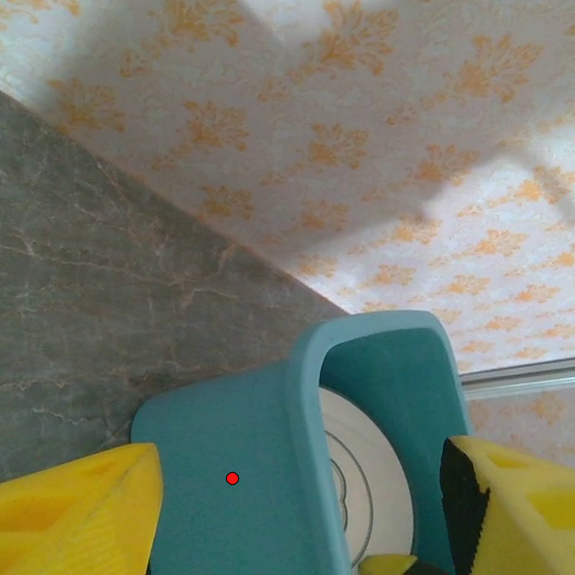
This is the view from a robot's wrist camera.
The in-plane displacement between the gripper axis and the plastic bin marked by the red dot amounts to 4.0 cm to the left and 14.0 cm down.
